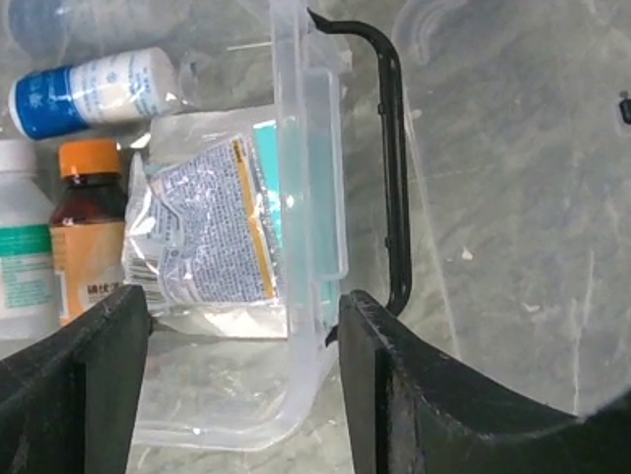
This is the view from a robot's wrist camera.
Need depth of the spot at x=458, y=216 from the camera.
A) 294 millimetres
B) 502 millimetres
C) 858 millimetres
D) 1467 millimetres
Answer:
A
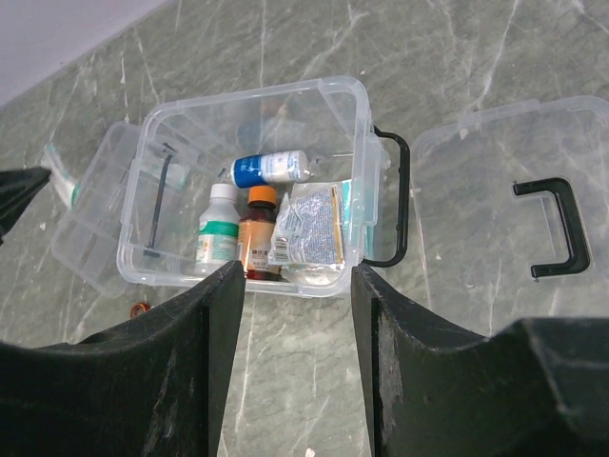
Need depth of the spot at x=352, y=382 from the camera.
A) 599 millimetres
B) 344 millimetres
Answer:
B
